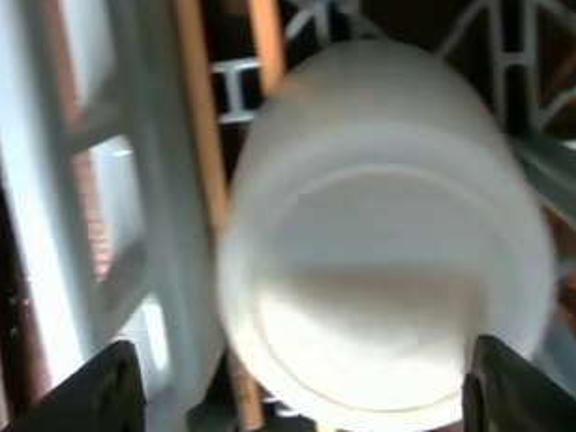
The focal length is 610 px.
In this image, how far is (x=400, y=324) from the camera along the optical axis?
0.096 m

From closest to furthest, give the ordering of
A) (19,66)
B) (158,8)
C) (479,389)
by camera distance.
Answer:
(479,389) → (19,66) → (158,8)

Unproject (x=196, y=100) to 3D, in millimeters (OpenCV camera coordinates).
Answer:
(-27, -34, 178)

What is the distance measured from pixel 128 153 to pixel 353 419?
3.26 inches

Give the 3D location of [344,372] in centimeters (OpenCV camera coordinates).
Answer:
(0.9, 2.5, 9.9)

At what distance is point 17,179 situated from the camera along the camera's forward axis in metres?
0.112

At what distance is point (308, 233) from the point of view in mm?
97

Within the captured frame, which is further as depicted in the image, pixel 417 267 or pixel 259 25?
pixel 259 25

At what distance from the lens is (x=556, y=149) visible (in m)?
0.159

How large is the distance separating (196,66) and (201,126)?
1.8 centimetres

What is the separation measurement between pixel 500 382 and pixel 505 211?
0.100ft

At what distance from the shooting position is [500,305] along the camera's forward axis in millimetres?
97

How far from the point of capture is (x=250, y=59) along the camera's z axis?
0.597 feet

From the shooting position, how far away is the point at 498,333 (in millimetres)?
98

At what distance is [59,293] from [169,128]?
6.3 cm

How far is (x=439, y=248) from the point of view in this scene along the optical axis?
95mm

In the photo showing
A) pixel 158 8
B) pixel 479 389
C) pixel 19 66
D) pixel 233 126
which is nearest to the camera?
pixel 479 389

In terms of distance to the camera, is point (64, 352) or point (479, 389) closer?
point (479, 389)

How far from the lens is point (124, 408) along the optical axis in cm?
9.4

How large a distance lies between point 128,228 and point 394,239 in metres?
0.079

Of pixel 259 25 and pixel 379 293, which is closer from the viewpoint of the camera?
pixel 379 293

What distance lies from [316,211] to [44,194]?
0.052m

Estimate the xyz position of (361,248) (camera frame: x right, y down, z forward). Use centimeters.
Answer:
(1.1, 0.5, 9.6)
